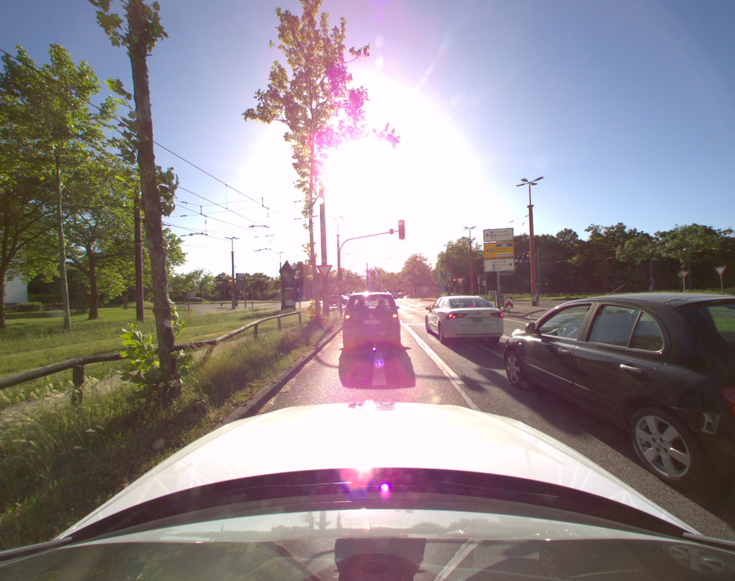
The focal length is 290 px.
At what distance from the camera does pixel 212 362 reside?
4.89m

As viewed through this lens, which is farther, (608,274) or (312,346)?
(608,274)

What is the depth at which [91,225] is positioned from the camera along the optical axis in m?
28.6

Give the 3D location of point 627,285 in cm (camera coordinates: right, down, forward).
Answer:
(5126, -85, 5669)

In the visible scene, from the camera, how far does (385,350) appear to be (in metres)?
7.82

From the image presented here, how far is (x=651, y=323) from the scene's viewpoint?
262cm

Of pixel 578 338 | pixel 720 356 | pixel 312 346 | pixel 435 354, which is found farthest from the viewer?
pixel 312 346

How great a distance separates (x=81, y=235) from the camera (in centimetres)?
2695

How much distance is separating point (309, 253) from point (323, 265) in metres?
2.17

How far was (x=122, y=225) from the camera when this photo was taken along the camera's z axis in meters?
21.4

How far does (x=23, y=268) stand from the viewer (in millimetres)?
26787

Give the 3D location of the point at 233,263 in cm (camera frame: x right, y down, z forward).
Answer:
(-2401, -470, 5146)

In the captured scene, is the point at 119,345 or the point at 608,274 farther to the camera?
the point at 608,274

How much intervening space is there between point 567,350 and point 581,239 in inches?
3095

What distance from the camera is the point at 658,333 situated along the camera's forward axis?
247 centimetres

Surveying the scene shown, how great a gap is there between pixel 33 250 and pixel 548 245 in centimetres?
7541

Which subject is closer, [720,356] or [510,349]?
[720,356]

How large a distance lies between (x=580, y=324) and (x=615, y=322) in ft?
1.07

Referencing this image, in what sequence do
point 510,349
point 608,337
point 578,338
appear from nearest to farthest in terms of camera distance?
point 608,337 < point 578,338 < point 510,349

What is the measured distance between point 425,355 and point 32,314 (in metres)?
45.3

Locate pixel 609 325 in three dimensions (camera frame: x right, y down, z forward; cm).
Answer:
(265, 38, 315)

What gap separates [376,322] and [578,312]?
206 inches

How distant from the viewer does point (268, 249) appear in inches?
881
